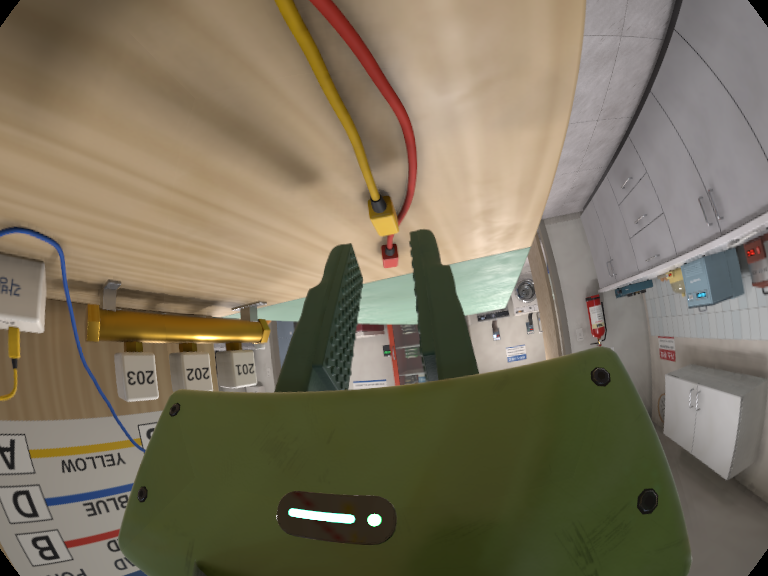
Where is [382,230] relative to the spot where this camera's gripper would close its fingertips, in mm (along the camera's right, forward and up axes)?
(-2, 14, 10)

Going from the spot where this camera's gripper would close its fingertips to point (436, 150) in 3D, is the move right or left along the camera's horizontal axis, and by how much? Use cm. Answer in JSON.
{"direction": "right", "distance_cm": 2.2}

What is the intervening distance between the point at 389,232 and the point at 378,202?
32 millimetres

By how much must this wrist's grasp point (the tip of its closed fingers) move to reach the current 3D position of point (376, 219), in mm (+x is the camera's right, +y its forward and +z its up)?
(-5, -1, 12)

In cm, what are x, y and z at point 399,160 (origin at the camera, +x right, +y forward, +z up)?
(0.7, 11.4, 5.6)

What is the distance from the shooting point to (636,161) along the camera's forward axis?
101.6 cm

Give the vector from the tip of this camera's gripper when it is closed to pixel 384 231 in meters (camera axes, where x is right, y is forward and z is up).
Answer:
(-0.001, 0.016, 0.009)

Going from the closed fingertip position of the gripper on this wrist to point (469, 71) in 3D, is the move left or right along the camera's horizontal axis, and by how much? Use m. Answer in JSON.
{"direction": "right", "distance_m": 0.026}

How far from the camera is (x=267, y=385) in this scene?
142.21 inches

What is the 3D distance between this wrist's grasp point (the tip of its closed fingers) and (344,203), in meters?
0.032

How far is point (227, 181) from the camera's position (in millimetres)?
105

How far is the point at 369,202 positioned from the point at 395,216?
0.70 inches

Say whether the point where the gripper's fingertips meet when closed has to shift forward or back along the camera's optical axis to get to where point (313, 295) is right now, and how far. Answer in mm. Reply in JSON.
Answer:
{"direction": "back", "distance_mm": 45}

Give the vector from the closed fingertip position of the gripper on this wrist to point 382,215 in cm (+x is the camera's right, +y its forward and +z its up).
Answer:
(-0.2, -0.3, 1.4)

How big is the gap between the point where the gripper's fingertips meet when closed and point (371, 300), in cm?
35.7

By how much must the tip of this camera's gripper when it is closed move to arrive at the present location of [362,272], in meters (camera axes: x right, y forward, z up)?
(-0.024, 0.153, -0.007)

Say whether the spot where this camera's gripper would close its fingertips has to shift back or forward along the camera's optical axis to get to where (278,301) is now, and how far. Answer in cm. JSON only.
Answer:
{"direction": "forward", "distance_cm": 24.9}

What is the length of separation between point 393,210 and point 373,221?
0.040 ft

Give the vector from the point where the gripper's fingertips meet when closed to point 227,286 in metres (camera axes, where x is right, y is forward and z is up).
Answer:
(-0.171, 0.128, -0.022)

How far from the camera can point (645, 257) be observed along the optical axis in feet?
3.928
